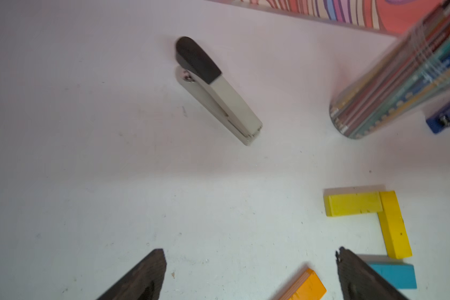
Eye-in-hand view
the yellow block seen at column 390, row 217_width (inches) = 1.3
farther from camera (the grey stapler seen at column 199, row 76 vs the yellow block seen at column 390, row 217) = yellow block
